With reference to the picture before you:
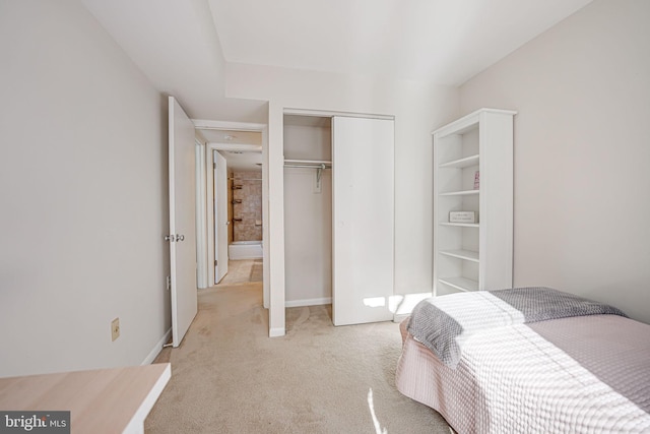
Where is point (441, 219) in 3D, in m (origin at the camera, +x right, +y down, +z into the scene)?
(1.22, 0.02, 2.75)

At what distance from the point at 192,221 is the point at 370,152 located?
1942 millimetres

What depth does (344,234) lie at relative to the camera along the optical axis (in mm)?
2658

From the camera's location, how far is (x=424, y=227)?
2.80 metres

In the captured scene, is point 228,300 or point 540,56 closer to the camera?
point 540,56

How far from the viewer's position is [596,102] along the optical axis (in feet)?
5.38

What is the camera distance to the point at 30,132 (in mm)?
969

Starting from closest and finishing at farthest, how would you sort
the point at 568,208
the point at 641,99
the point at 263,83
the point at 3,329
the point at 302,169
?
1. the point at 3,329
2. the point at 641,99
3. the point at 568,208
4. the point at 263,83
5. the point at 302,169

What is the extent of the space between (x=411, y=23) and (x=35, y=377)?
8.27ft

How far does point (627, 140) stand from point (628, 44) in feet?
1.79

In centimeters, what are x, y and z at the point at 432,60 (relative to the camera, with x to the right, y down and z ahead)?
(96, -141, 237)

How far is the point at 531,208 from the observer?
6.73 feet

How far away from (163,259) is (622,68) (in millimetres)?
3435

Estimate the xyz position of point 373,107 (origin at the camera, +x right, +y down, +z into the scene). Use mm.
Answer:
(485, -1102, 2645)

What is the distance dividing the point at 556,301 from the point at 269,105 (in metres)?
2.51

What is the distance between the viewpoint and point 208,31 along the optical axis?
168 centimetres

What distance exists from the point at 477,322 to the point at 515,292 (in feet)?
1.90

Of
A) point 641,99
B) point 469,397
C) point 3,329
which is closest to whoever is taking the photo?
point 3,329

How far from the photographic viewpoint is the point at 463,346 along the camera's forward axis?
1.18 meters

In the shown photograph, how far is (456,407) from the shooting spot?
1.20m

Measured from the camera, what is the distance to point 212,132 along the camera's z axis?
130 inches

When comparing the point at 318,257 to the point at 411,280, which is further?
the point at 318,257

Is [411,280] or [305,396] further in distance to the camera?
[411,280]
